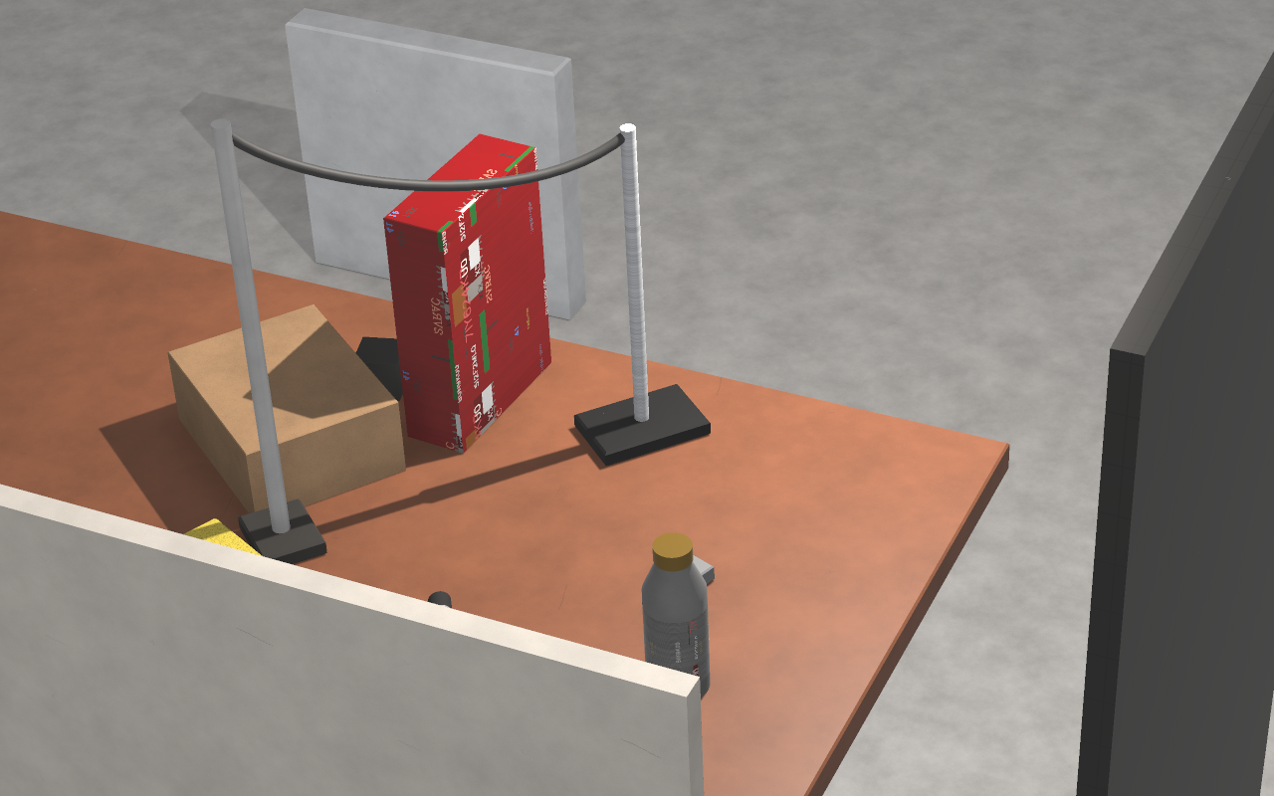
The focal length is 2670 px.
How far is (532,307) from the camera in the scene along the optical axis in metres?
2.358

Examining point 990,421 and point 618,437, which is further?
point 990,421

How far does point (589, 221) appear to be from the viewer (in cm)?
419.7

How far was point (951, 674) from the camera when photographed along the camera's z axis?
129.96 inches

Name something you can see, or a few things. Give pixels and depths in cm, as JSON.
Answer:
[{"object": "box", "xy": [469, 295], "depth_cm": 224.8}]

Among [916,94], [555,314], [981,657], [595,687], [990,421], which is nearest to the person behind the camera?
[595,687]

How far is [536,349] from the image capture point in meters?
2.386

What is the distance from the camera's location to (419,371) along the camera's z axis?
7.489 ft

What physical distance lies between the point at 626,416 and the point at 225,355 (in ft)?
1.154

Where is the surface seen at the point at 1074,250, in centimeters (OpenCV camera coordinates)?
(66.6, -22.5, 407.3)

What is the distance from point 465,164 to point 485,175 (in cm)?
2.6

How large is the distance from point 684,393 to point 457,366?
21.2 centimetres

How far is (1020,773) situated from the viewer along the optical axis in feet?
10.346

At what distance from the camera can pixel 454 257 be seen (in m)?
2.209

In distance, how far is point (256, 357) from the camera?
2.105 metres

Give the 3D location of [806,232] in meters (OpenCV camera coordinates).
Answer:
(0.263, -0.257, 4.145)

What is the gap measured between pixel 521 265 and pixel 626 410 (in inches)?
6.14

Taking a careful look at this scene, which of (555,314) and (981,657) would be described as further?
(555,314)
